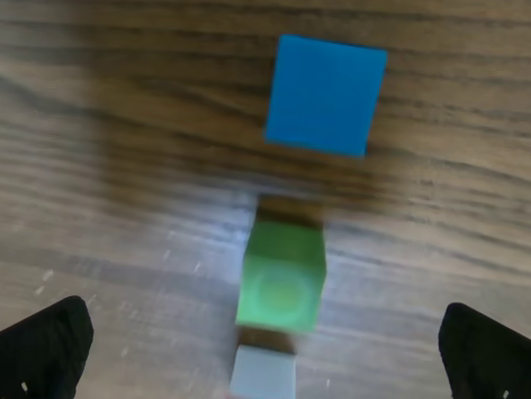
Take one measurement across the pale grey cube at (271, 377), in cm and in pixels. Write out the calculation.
True span ~ 2.6 cm
Endpoints: (231, 373), (295, 380)
Apparent span = sqrt((295 - 231)**2 + (380 - 373)**2) = 64 px
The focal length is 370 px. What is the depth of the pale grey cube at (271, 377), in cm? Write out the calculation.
Depth = focal length * true span / apparent span = 370 * 2.6 / 64 = 15.0 cm
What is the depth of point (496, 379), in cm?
7.3
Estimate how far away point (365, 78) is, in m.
0.09
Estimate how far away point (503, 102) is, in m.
0.11
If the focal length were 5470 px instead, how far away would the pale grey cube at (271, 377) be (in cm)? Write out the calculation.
Depth = focal length * true span / apparent span = 5470 * 2.6 / 64 = 222.2 cm
